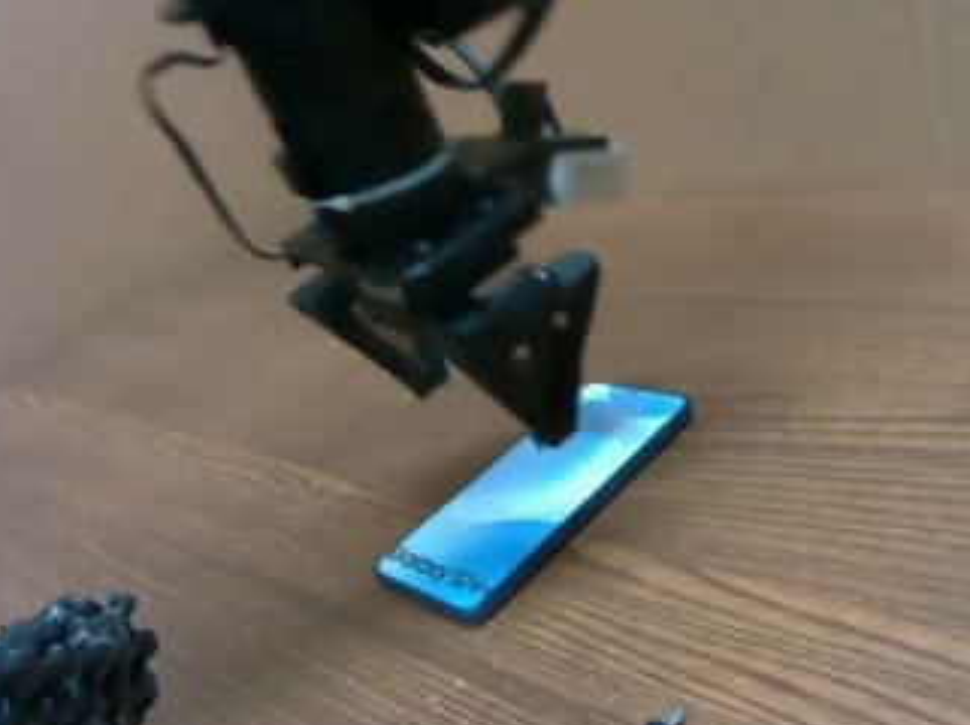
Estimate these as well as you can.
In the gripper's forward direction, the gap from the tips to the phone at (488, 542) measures 275 millimetres.
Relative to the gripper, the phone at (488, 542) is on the left.
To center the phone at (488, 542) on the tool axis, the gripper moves 64 millimetres left and 207 millimetres down.
